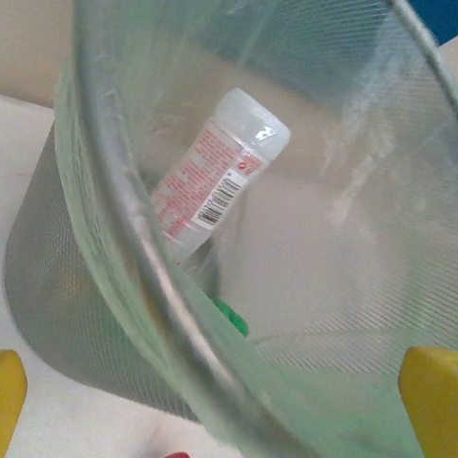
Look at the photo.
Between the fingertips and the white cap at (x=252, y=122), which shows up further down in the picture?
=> the fingertips
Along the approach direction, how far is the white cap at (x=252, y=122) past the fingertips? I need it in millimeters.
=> ~178 millimeters
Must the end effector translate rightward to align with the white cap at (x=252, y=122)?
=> yep
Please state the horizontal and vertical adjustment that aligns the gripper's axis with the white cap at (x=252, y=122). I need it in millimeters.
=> 28 millimeters right / 29 millimeters up
